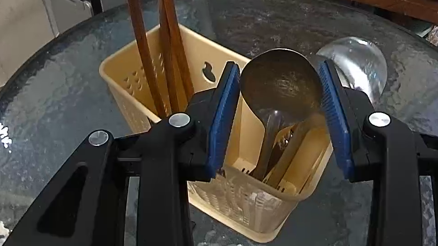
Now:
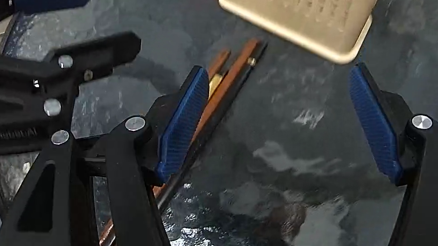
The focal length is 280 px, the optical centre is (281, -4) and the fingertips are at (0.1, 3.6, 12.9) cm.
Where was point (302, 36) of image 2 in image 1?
[227, 218]
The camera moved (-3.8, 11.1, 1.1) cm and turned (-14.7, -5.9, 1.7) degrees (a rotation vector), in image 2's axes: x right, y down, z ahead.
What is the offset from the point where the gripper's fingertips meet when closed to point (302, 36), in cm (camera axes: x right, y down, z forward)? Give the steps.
Match in image 1: (227, 218)
Lens distortion: too large to triangulate
Depth by eye: about 21.8 cm
Right of the camera = (x - centre x) * depth / focal length = (302 - 281) * 21.8 / 280 = 1.6 cm
Down from the camera = (y - centre y) * depth / focal length = (36 - (-4)) * 21.8 / 280 = 3.1 cm
From the fingertips = (right, down, depth) - fingertips = (1.6, 3.1, 21.8) - (0.1, 3.6, 12.9) = (1.5, -0.5, 8.9) cm
Between the fingers? no
